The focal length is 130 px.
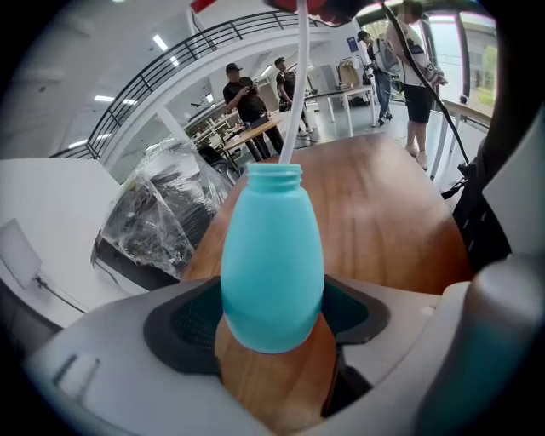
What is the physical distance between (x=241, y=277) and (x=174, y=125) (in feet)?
12.595

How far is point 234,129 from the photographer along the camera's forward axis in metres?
2.868

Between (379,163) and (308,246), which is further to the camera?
(379,163)

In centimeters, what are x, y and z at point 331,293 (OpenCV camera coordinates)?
(3.4, 4.5, 6.3)

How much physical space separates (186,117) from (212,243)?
4.177 metres

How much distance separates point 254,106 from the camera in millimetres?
1551

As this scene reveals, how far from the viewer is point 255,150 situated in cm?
150.3

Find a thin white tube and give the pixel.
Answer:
[299,94]

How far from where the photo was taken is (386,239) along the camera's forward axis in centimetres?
15.5

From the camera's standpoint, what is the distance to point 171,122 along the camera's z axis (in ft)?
7.180

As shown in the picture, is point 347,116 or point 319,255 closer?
point 319,255

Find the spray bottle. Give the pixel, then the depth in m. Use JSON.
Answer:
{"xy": [272, 264], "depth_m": 0.056}

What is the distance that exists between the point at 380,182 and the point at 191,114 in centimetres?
438.1

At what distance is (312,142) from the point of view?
2.105 meters

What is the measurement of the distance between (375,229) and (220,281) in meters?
0.222

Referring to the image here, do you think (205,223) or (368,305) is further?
(205,223)

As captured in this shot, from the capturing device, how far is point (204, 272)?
0.268 meters

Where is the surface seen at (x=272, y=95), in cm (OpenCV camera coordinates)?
(3.9, -417.0, 356.9)

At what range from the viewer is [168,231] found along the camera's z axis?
360 millimetres
